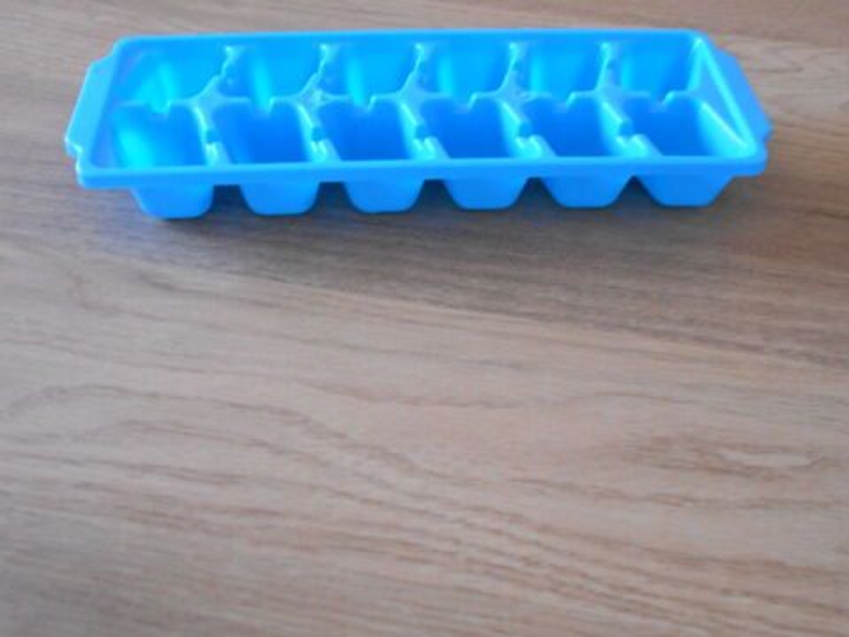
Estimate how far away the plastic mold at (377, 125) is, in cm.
38.3
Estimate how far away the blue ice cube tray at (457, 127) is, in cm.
38.3
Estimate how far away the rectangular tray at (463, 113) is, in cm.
38.3
